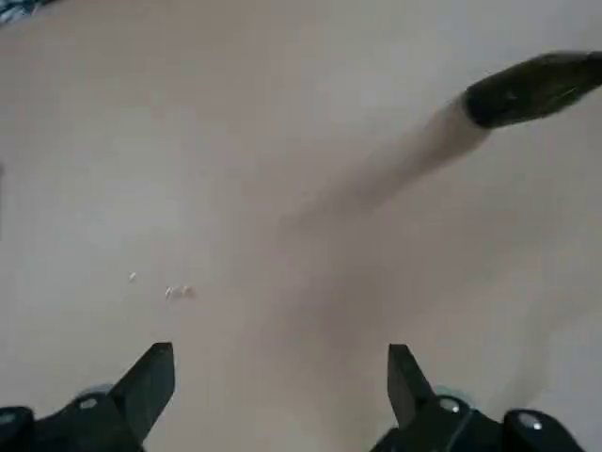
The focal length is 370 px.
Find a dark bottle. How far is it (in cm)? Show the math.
Position in the image: (536, 88)
Edges: (526, 61), (546, 115)
Size in the image = √((546 − 526)² + (115 − 61)²) = 58 px
Actual size ≈ 8.3 cm
Distance from the camera = focal length × actual size ÷ size in the image = 370 × 8.3 ÷ 58 = 52.9 cm
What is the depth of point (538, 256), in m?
0.681
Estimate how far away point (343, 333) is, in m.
0.634
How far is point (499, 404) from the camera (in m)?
0.708
